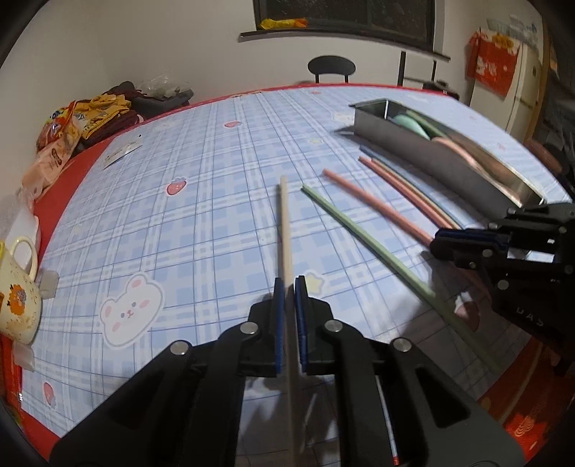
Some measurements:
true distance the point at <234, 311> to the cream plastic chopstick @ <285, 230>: 68 mm.
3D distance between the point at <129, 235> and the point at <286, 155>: 188 mm.
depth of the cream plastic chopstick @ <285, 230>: 163 mm.
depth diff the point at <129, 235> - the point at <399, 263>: 36 mm.
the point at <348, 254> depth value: 151 mm.
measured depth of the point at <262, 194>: 197 mm.
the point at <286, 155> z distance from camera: 240 mm.
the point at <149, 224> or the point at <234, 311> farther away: The point at <149, 224>.
